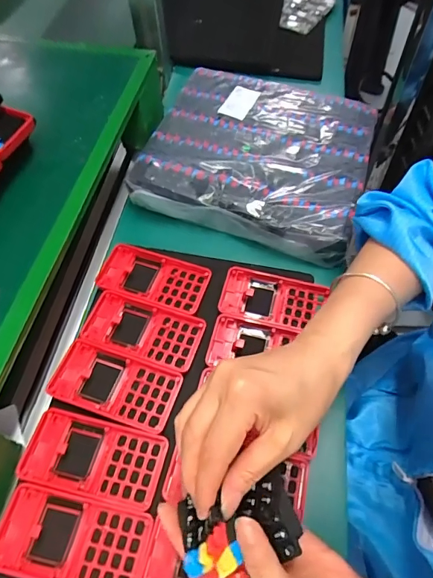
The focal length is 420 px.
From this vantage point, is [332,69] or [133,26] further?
[332,69]

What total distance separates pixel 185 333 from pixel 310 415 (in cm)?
21.0

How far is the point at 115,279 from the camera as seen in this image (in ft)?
1.618

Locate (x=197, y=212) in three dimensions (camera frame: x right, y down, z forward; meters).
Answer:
(-0.024, -0.098, 0.528)

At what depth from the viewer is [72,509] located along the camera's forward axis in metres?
0.380

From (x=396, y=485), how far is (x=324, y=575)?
138 mm

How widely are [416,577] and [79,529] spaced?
0.270 m

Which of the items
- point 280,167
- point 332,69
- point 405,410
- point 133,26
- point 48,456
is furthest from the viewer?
point 332,69

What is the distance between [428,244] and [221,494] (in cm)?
27.1

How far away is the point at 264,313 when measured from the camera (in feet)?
1.552

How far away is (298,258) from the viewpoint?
0.526m

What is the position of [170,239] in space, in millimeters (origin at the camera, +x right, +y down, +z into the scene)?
(-62, -70, 575)

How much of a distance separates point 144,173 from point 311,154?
226 millimetres

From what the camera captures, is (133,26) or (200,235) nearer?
(200,235)

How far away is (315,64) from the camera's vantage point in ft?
3.147

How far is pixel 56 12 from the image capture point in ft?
2.845

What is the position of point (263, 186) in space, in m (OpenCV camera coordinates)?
(0.061, -0.132, 0.530)

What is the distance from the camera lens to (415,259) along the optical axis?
0.359 meters

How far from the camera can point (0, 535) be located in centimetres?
37.0

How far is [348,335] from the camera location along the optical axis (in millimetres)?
320

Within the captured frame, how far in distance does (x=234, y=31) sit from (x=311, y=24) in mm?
162

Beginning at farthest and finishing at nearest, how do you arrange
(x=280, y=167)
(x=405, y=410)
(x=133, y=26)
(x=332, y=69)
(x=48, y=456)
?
(x=332, y=69)
(x=133, y=26)
(x=280, y=167)
(x=405, y=410)
(x=48, y=456)

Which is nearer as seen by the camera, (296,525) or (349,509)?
(296,525)
